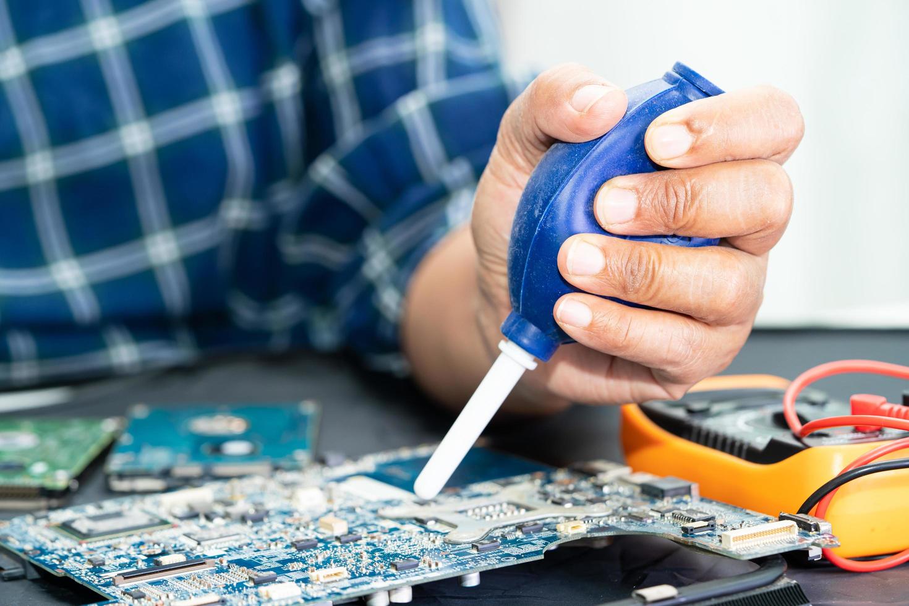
How long is the microchip located at [111, 525] please?
Answer:
3.4 centimetres.
Give the depth of the microchip located at [111, 525] relative to the camera.
Answer:
41.4 centimetres.
